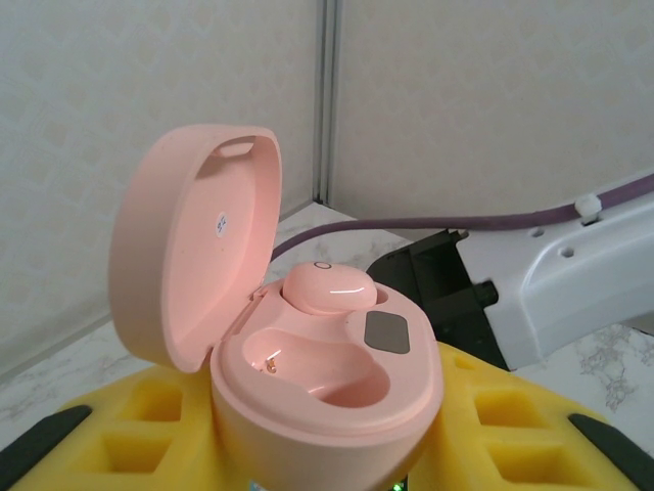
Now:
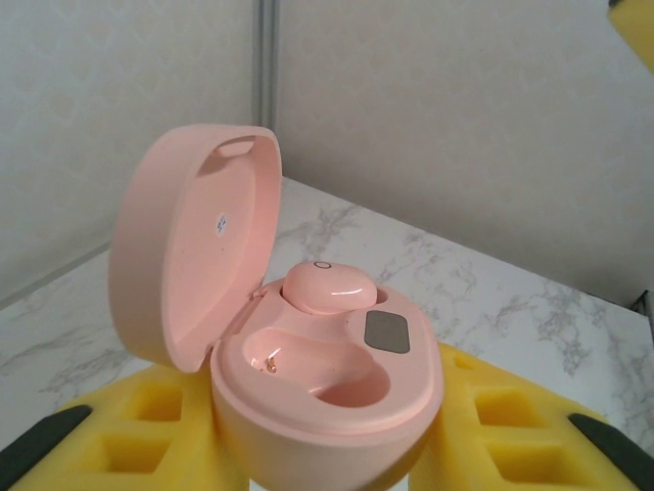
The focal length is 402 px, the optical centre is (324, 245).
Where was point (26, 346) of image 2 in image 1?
[127, 351]
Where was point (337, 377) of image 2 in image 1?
moved
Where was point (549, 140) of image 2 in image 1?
[592, 180]
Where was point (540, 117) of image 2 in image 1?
[581, 158]
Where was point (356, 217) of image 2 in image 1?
hidden
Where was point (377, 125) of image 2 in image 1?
[426, 166]
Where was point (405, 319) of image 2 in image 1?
on the gripper
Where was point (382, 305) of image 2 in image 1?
on the gripper
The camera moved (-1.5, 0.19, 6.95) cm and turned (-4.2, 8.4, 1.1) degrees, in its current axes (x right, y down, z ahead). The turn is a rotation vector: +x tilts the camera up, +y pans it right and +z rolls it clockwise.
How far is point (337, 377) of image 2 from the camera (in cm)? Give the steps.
Match in image 1: it moved, so can't triangulate
Depth by eye ≈ 6.9 cm
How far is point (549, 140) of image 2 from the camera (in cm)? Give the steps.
Match in image 1: (592, 180)
Lens distortion: small
Without the rotation = (592, 180) rotated by (4.2, -8.4, -1.1) degrees = (516, 152)
Shift in x = 516 - 549 = -33 px
Pixels from centre = 516 - 324 = 192 px
Depth = (focal length · move right - pixels from centre · move ahead) / shift = (402 · (-1.5) - 192 · 6.95) / (-33) = (-603 - 1334.4) / (-33) = -1937.4 / (-33) = 58.7 cm
